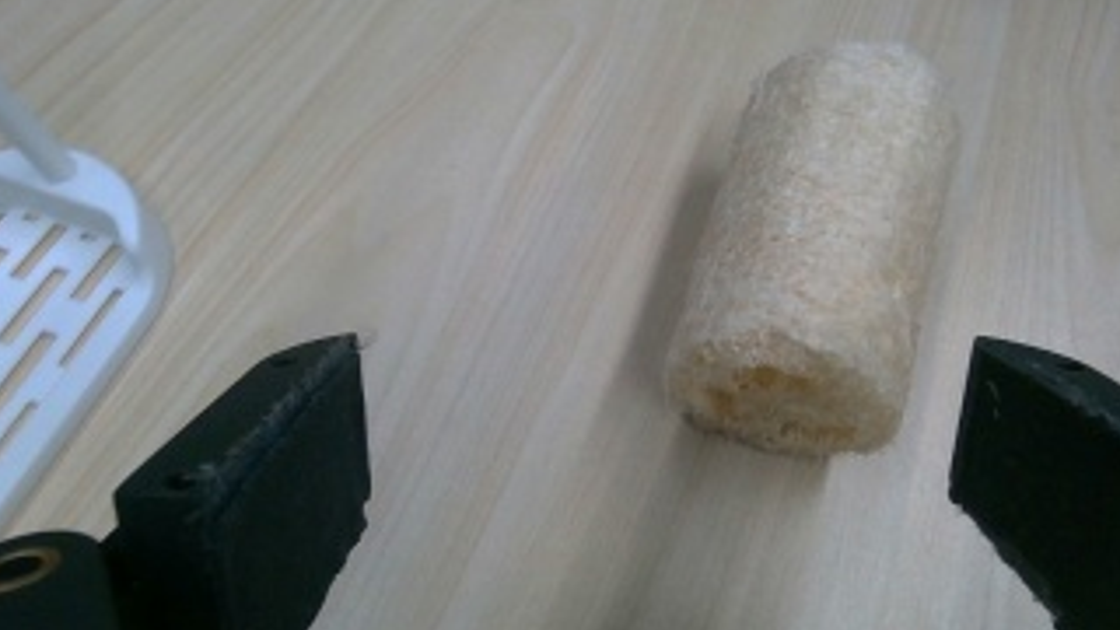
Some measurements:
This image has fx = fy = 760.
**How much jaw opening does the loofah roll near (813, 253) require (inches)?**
1.7 in

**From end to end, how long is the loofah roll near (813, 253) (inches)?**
3.5 in

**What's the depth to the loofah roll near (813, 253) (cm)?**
14.1 cm

